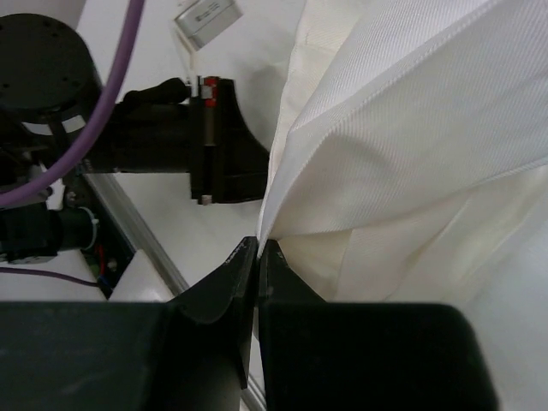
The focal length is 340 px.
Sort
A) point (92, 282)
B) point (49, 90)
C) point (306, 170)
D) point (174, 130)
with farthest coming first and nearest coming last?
point (92, 282), point (174, 130), point (49, 90), point (306, 170)

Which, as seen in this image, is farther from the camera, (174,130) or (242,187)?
(242,187)

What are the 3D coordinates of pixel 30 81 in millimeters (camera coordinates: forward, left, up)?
(190, 140, 74)

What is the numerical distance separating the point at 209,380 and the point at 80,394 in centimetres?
3.4

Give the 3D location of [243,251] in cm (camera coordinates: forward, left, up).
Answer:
(12.4, 1.1, -1.5)

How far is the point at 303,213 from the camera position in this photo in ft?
0.478

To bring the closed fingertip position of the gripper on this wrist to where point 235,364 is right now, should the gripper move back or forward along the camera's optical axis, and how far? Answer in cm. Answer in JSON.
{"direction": "back", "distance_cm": 7.2}

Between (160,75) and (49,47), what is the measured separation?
261mm

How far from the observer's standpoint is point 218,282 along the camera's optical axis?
94 millimetres

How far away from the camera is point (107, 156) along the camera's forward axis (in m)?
0.257

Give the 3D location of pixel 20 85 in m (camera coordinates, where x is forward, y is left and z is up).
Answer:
(0.188, 0.144, 0.071)

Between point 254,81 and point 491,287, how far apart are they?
0.287m

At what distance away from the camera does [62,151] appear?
0.750ft

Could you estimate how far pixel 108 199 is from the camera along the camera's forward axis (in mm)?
512

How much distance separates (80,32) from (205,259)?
1.487 feet

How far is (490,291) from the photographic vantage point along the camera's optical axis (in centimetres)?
24.4

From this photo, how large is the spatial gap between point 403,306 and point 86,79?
226mm

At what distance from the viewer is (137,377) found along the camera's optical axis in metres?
0.031

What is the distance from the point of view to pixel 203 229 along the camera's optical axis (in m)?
0.406

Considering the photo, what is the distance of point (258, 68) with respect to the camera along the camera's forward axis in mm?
354

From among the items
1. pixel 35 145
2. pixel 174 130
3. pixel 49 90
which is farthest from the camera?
pixel 174 130

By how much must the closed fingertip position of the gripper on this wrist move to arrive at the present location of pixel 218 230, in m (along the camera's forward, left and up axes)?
(0.242, 0.058, -0.007)

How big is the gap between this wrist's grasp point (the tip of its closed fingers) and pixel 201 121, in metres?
0.147

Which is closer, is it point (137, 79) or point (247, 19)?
point (247, 19)

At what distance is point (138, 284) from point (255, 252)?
1.312 feet

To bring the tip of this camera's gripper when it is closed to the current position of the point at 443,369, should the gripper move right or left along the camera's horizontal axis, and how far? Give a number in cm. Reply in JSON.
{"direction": "right", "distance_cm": 2.2}

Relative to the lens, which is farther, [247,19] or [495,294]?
[247,19]
